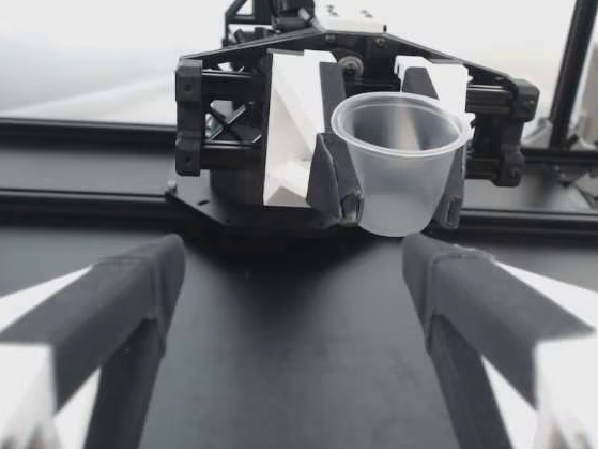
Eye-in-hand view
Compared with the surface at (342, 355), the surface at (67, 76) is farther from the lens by 39.2 cm.
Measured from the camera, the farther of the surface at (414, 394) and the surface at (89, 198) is the surface at (89, 198).
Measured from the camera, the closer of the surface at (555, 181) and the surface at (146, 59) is the surface at (555, 181).
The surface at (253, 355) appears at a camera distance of 45.5 cm.
